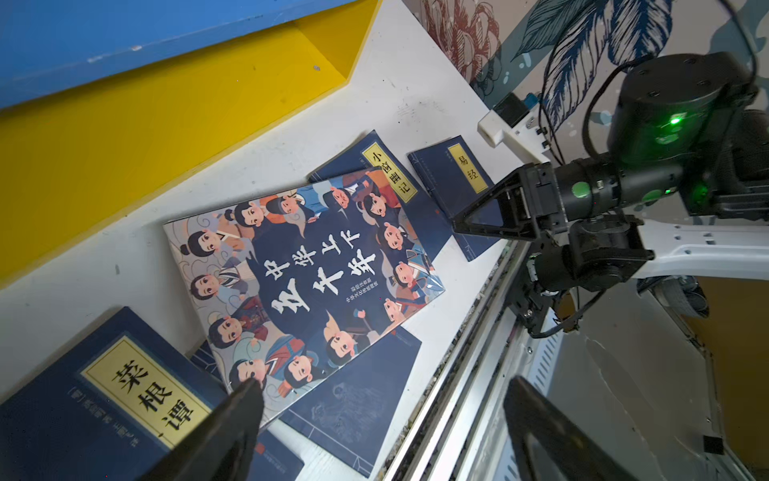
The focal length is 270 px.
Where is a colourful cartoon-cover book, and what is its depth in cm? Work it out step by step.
Position in the image: (305, 266)
Edge pixels: (204, 328), (420, 243)
Apparent size = sqrt((420 - 204)**2 + (328 - 243)**2) = 232 px
True size ~ 23.2 cm
Depth = focal length * true size / apparent size = 270 * 23.2 / 232 = 27.0 cm
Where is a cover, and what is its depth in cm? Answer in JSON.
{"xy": [105, 411], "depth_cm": 18.9}
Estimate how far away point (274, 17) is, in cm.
22.0
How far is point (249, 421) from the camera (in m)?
0.087
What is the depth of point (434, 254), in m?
0.377
